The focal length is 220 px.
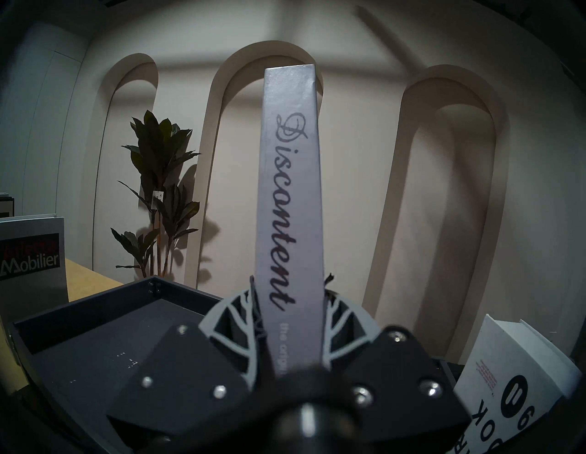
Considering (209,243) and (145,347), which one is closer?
(145,347)

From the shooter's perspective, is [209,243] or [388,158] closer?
[388,158]

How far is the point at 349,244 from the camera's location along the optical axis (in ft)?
4.607

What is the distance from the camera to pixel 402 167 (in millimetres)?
1483

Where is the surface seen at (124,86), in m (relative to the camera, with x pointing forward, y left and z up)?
(1.806, 1.596, 1.369)

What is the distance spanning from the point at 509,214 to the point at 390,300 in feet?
3.228

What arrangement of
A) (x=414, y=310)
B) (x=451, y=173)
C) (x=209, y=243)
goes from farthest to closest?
1. (x=209, y=243)
2. (x=414, y=310)
3. (x=451, y=173)

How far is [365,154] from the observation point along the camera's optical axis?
1.340 m

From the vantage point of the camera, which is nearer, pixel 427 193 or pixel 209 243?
pixel 427 193

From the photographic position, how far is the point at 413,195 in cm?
148.6

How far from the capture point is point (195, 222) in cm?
168.9

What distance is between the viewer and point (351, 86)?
131.7 centimetres

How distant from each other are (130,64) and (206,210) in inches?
63.28

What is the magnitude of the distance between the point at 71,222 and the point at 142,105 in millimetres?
1308

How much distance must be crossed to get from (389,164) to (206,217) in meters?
1.392

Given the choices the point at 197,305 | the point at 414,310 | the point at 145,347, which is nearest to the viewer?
the point at 145,347

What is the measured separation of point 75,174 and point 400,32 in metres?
2.944

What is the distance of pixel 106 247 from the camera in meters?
1.981

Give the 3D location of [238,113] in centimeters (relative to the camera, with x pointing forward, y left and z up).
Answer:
(165.3, 39.9, 88.2)

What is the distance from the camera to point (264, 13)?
1.358 metres

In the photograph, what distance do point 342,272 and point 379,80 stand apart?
1.245 m

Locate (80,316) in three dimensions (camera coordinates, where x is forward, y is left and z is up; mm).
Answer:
(333, 381, -161)

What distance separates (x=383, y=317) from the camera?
5.200 ft
